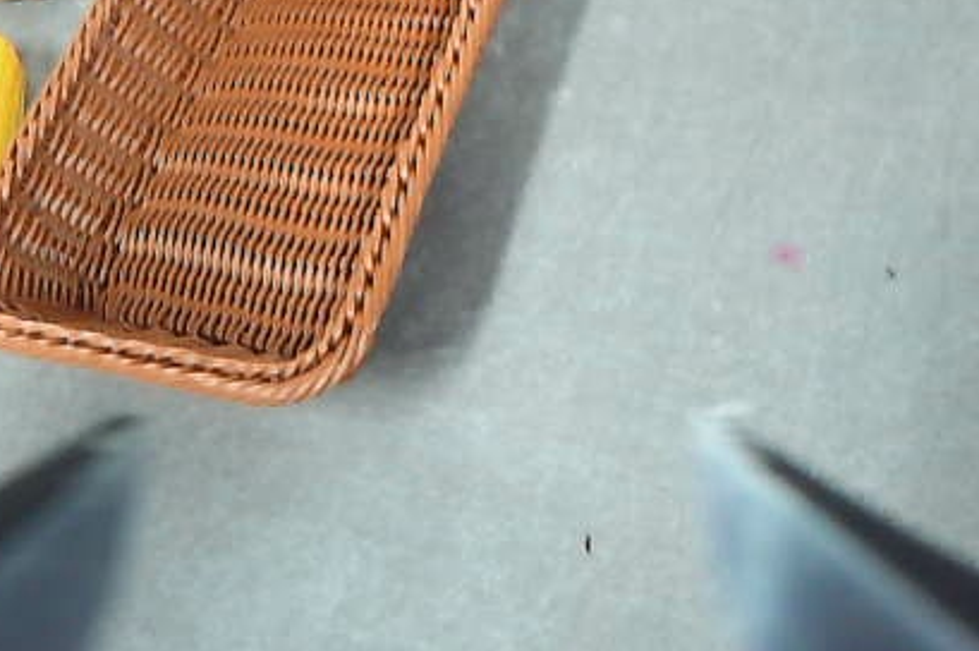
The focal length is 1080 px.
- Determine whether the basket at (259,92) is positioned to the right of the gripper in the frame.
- No
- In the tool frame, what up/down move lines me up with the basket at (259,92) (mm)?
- Down by 51 mm
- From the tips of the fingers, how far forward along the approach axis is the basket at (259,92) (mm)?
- 385 mm
